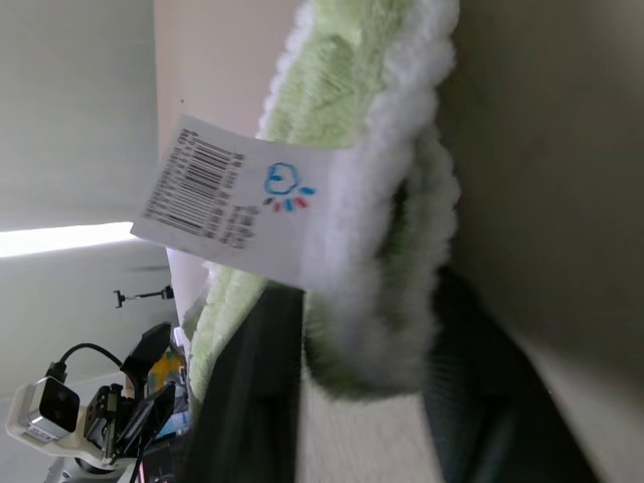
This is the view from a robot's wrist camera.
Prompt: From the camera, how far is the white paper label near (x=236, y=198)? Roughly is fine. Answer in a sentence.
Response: That's 9cm.

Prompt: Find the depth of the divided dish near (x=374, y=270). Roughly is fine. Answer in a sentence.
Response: I'd need a view that shows the divided dish, and this one doesn't.

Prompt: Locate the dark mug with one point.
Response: I can't tell, because I don't see any dark mug.

